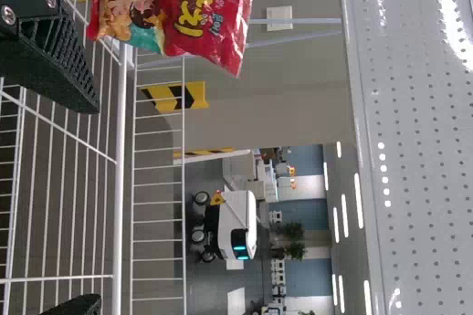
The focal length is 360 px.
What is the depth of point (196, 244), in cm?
412.4
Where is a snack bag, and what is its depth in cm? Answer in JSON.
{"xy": [205, 22], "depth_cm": 47.6}
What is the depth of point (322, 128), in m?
2.04
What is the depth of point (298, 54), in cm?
162.2
